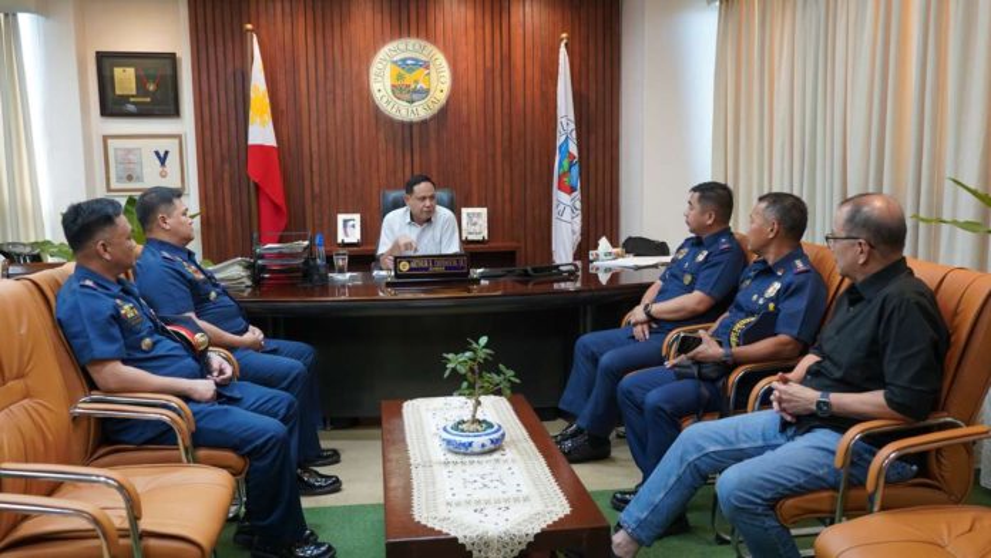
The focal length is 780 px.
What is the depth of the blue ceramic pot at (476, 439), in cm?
226.2
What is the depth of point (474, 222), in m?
5.953
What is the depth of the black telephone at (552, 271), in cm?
403.1
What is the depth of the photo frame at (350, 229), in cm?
580.1
